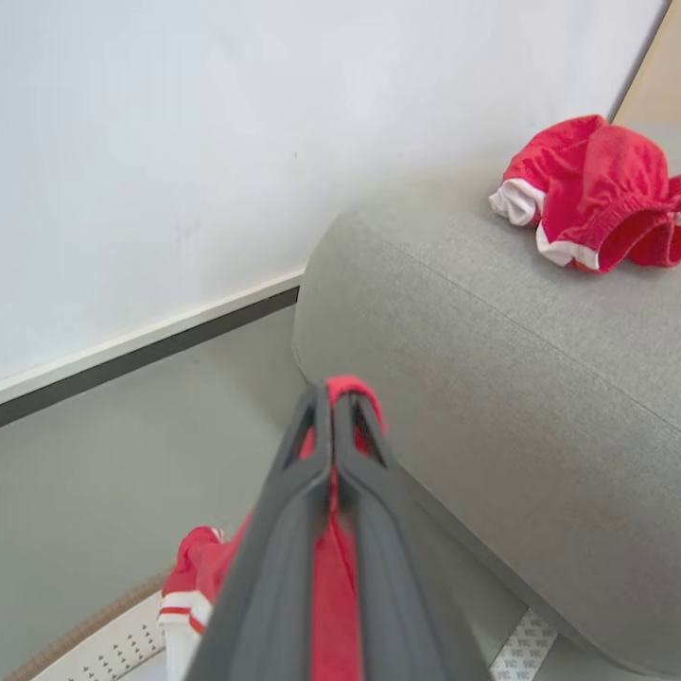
As the crow flies, the large grey woven seat at <635, 410> to the red garment at <588, 183> is 0.193 m.
Judging from the image, the red garment at <588, 183> is about 0.180 m long.
The estimated depth of the large grey woven seat from the camera is 0.350 m.
